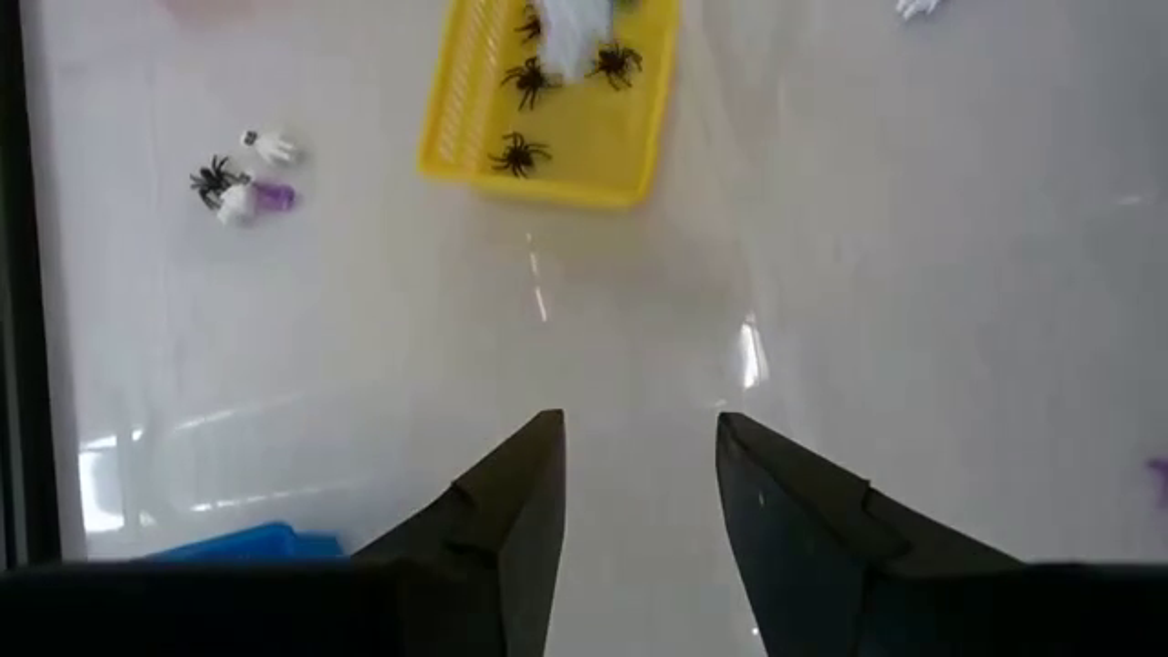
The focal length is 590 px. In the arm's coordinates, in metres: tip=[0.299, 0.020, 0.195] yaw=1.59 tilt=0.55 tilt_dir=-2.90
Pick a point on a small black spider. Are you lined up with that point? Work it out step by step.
Small black spider: pixel (216, 179)
Spot straight below the gripper: (663, 443)
Offset right in the image ≈ -0.260 m
Offset up in the image ≈ 0.156 m
Image right, in the arm's axes = (cos(yaw), sin(yaw)) = (cos(1.59), sin(1.59)) = (-0.019, 1.000)
Image up, in the arm's axes = (-sin(yaw), cos(yaw)) = (-1.000, -0.019)
Move = offset right × image right + offset up × image up = -0.260 × (-0.019, 1.000) + 0.156 × (-1.000, -0.019) = (-0.151, -0.263) m
Target = tip + move = (0.299, 0.020) + (-0.151, -0.263) = (0.148, -0.243) m
Length of the move = √((-0.151)² + (-0.263)²) = 0.303 m
Lined up (within 0.02 m)? 0.303 ≥ 0.02, so no
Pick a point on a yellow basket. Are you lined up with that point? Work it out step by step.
Yellow basket: pixel (594, 121)
Spot straight below the gripper: (663, 443)
Offset right in the image ≈ -0.033 m
Offset up in the image ≈ 0.177 m
Image right, in the arm's axes = (cos(yaw), sin(yaw)) = (cos(1.59), sin(1.59)) = (-0.019, 1.000)
Image up, in the arm's axes = (-sin(yaw), cos(yaw)) = (-1.000, -0.019)
Move = offset right × image right + offset up × image up = -0.033 × (-0.019, 1.000) + 0.177 × (-1.000, -0.019) = (-0.176, -0.036) m
Target = tip + move = (0.299, 0.020) + (-0.176, -0.036) = (0.123, -0.016) m
Length of the move = √((-0.176)² + (-0.036)²) = 0.180 m
Lined up (within 0.02 m)? 0.180 ≥ 0.02, so no
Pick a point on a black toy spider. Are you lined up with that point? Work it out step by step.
Black toy spider: pixel (517, 161)
Spot straight below the gripper: (663, 443)
Offset right in the image ≈ -0.076 m
Offset up in the image ≈ 0.154 m
Image right, in the arm's axes = (cos(yaw), sin(yaw)) = (cos(1.59), sin(1.59)) = (-0.019, 1.000)
Image up, in the arm's axes = (-sin(yaw), cos(yaw)) = (-1.000, -0.019)
Move = offset right × image right + offset up × image up = -0.076 × (-0.019, 1.000) + 0.154 × (-1.000, -0.019) = (-0.153, -0.079) m
Target = tip + move = (0.299, 0.020) + (-0.153, -0.079) = (0.146, -0.059) m
Length of the move = √((-0.153)² + (-0.079)²) = 0.172 m
Lined up (within 0.02 m)? 0.172 ≥ 0.02, so no
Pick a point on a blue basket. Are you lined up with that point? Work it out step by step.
Blue basket: pixel (269, 541)
Spot straight below the gripper: (663, 443)
Offset right in the image ≈ -0.178 m
Offset up in the image ≈ -0.044 m
Image right, in the arm's axes = (cos(yaw), sin(yaw)) = (cos(1.59), sin(1.59)) = (-0.019, 1.000)
Image up, in the arm's axes = (-sin(yaw), cos(yaw)) = (-1.000, -0.019)
Move = offset right × image right + offset up × image up = -0.178 × (-0.019, 1.000) + (-0.044) × (-1.000, -0.019) = (0.047, -0.177) m
Target = tip + move = (0.299, 0.020) + (0.047, -0.177) = (0.346, -0.157) m
Length of the move = √(0.047² + (-0.177)²) = 0.183 m
Lined up (within 0.02 m)? 0.183 ≥ 0.02, so no
